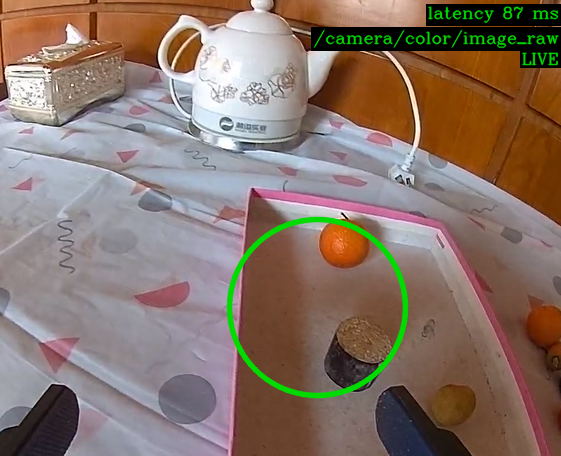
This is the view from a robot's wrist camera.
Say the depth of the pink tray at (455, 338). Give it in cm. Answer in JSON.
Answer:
{"estimate_cm": 26.1}
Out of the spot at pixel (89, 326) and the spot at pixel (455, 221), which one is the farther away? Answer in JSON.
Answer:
{"estimate": "spot at pixel (455, 221)"}
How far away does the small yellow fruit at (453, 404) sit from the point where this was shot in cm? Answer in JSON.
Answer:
{"estimate_cm": 18.7}
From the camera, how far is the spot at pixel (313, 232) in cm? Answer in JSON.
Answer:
{"estimate_cm": 33.1}
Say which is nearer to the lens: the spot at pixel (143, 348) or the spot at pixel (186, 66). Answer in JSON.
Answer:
{"estimate": "spot at pixel (143, 348)"}
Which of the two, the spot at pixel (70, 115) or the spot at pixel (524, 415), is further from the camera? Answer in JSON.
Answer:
{"estimate": "spot at pixel (70, 115)"}
